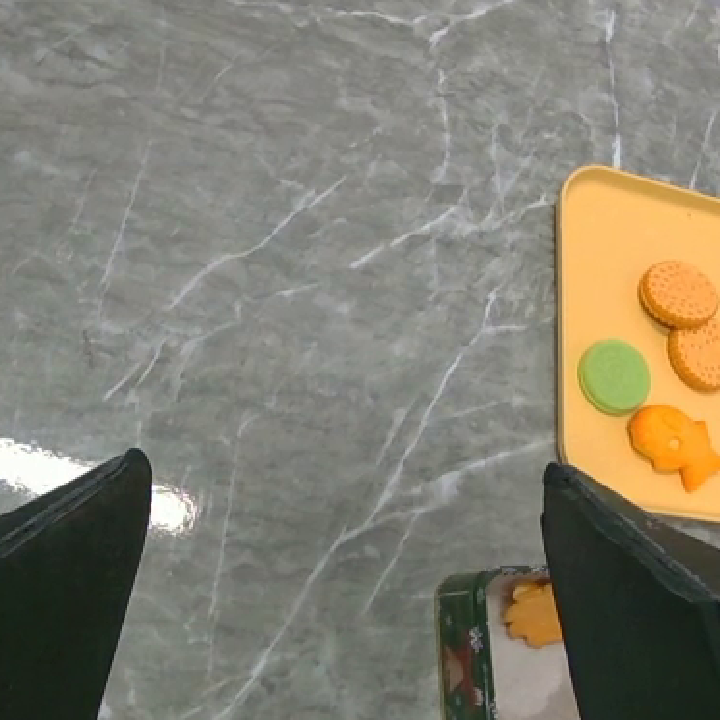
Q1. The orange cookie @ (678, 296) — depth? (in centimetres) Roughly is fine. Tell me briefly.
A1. Measured from the camera, the orange cookie @ (678, 296) is 46 centimetres away.

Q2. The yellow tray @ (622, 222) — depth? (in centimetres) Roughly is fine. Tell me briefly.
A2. Measured from the camera, the yellow tray @ (622, 222) is 49 centimetres away.

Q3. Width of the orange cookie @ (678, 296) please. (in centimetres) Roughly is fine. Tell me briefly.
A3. The estimated width of the orange cookie @ (678, 296) is 5 centimetres.

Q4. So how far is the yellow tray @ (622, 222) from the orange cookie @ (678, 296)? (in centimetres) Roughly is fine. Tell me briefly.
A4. Taking depth into account, the yellow tray @ (622, 222) and the orange cookie @ (678, 296) are 6 centimetres apart.

